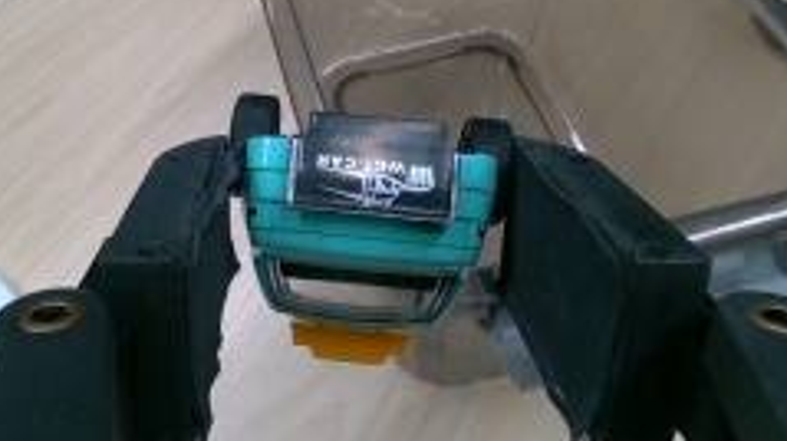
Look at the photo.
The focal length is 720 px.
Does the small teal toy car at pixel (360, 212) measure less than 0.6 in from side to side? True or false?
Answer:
false
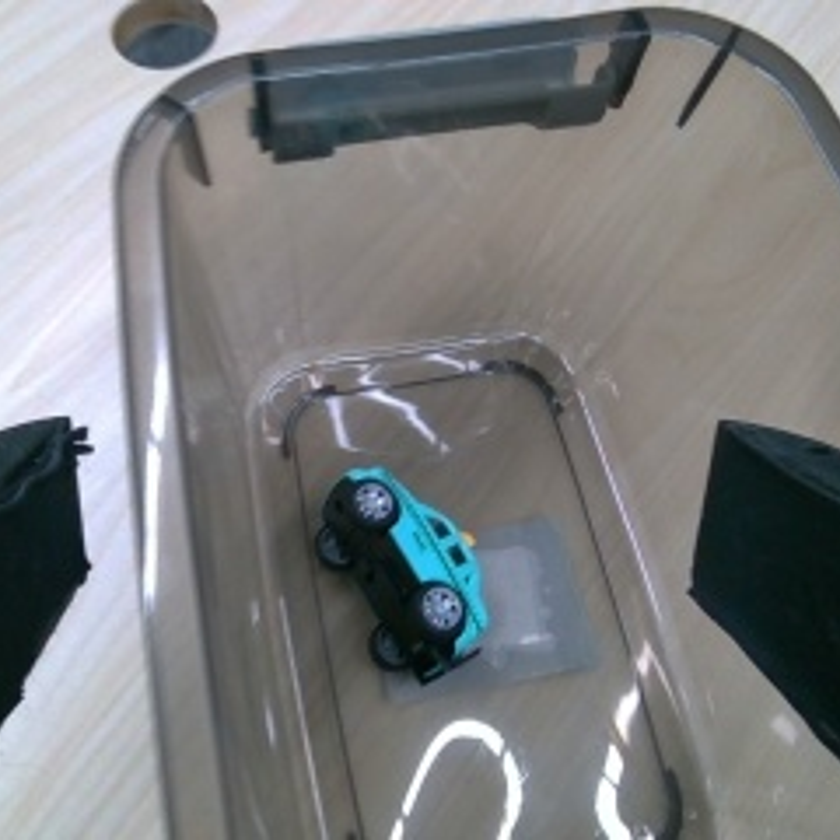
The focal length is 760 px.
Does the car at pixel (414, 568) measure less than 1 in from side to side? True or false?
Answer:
false
